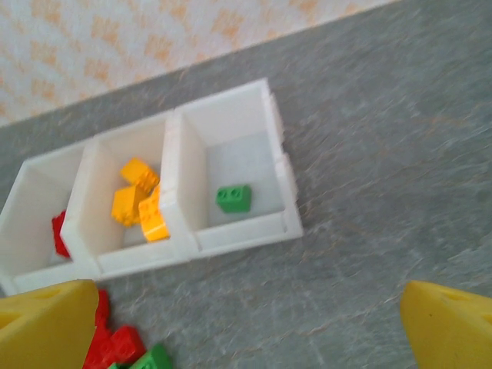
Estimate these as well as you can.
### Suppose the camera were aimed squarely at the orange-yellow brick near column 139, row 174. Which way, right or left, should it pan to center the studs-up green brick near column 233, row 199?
right

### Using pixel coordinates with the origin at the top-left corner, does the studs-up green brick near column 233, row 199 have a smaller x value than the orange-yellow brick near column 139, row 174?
no

